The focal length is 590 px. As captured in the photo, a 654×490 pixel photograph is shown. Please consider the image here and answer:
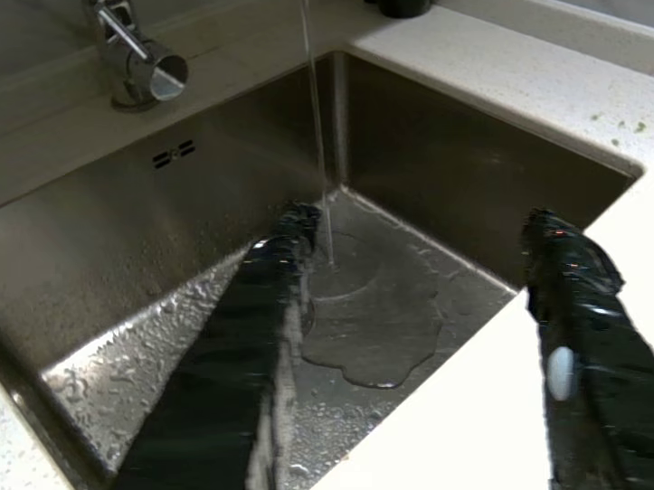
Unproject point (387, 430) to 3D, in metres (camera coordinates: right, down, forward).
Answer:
(0.038, 0.115, 0.361)

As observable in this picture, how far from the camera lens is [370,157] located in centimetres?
82.1

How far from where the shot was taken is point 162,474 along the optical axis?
0.076 metres

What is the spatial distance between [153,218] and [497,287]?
41.5 centimetres

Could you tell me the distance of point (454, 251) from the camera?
77.1 cm

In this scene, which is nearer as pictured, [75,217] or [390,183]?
[75,217]

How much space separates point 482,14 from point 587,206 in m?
0.324

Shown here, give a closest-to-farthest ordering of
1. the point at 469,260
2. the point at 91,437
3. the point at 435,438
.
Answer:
the point at 435,438 < the point at 91,437 < the point at 469,260

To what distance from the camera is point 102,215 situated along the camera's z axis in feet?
2.079

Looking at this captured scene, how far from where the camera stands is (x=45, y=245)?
0.603 metres

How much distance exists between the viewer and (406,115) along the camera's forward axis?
0.737 meters

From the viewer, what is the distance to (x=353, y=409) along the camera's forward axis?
0.625 metres

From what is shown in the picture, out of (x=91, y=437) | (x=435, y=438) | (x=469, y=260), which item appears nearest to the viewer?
(x=435, y=438)

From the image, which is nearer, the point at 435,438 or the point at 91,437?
the point at 435,438

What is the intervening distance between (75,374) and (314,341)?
10.43 inches

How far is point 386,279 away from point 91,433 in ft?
1.231

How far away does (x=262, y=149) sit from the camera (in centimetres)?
74.8

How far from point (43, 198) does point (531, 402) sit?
473 mm

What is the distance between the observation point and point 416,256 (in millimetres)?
776

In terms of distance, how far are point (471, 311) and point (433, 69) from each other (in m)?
0.287

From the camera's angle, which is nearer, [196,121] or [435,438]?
[435,438]

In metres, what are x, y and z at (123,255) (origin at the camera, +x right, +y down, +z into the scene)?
(-0.224, 0.012, 0.674)

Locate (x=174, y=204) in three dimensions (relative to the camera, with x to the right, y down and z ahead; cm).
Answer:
(-17.3, -4.5, 69.3)
